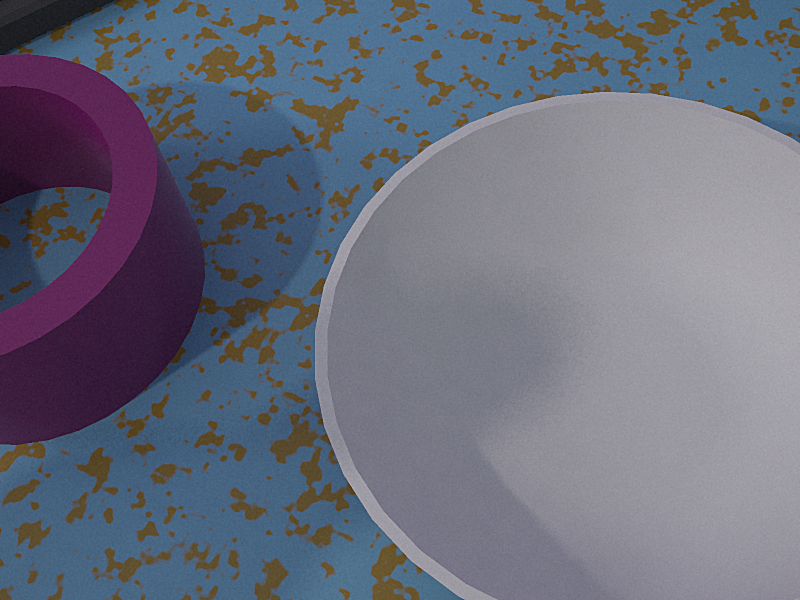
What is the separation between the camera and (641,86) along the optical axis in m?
0.329

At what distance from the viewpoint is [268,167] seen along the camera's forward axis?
1.075 feet

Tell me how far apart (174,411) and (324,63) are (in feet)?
0.426

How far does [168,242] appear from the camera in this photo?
0.909ft

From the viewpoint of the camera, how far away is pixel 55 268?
0.316 metres

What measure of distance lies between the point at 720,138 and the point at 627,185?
0.028 meters

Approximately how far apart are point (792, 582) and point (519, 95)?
0.174 m

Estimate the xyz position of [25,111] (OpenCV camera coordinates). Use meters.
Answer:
(-0.108, -0.054, 0.299)

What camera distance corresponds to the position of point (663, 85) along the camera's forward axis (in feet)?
1.078

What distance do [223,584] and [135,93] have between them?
0.171m

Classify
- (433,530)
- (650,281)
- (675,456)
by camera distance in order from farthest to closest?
(650,281), (675,456), (433,530)

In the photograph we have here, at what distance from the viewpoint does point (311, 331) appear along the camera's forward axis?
0.975 feet

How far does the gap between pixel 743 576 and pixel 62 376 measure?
0.562 ft

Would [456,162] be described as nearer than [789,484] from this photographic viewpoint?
No

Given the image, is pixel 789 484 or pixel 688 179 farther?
pixel 688 179

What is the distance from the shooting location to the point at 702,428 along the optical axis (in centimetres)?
26.7

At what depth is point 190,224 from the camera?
30.1 cm

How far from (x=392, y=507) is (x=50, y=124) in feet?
0.512

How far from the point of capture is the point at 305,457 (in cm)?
27.8

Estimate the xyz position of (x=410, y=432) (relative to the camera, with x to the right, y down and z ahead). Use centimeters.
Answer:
(0.3, 3.3, 26.2)

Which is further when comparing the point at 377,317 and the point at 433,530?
the point at 377,317

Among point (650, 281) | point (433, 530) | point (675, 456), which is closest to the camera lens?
point (433, 530)

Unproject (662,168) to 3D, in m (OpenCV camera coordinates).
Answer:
(0.072, -0.036, 0.284)
